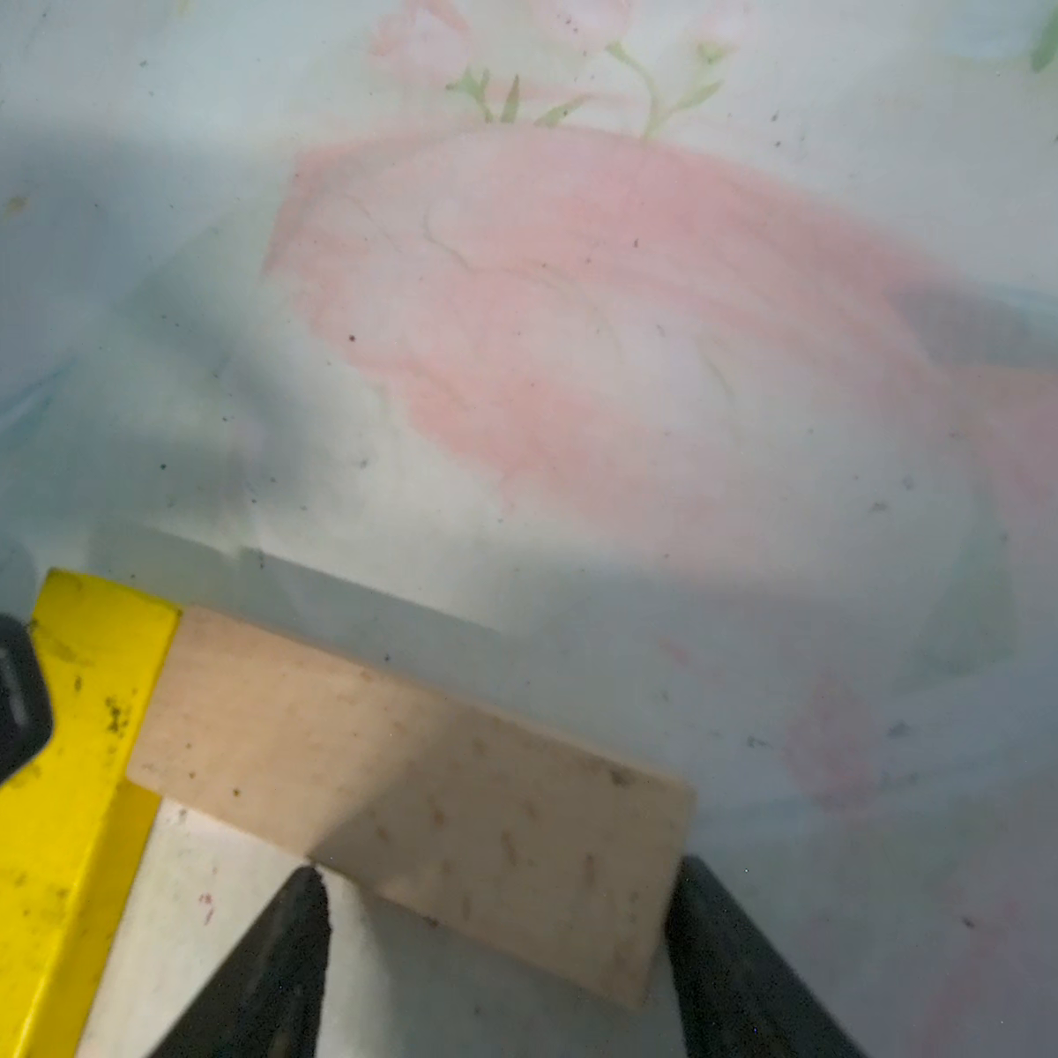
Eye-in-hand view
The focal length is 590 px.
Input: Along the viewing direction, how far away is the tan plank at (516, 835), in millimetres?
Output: The depth is 89 millimetres.
